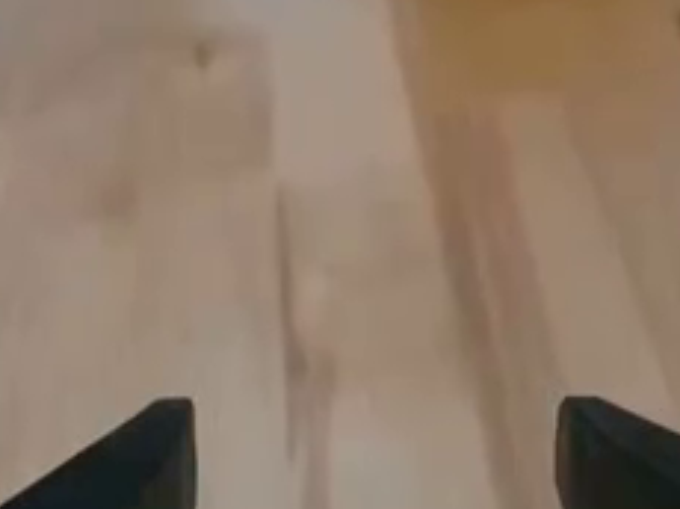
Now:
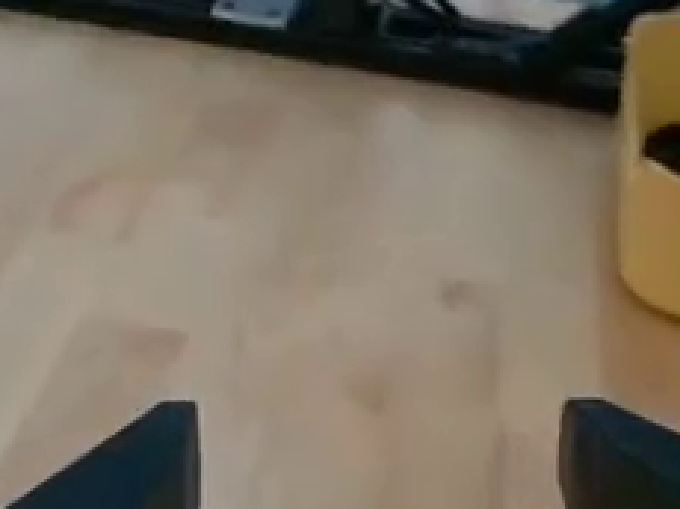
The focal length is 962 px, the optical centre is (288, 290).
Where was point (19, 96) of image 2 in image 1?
out of view
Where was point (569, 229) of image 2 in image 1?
out of view
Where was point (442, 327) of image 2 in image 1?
[195, 94]
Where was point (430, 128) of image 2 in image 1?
out of view
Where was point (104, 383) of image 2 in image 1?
out of view
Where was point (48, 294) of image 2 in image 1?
out of view
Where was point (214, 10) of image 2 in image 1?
out of view
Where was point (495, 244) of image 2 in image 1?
out of view
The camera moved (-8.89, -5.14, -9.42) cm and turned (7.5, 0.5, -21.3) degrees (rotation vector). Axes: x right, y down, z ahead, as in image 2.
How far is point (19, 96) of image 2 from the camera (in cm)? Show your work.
Match in image 1: out of view, so can't triangulate
Estimated depth ≈ 58.1 cm
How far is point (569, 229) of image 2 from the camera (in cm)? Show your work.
Match in image 1: out of view, so can't triangulate
Estimated depth ≈ 52.1 cm
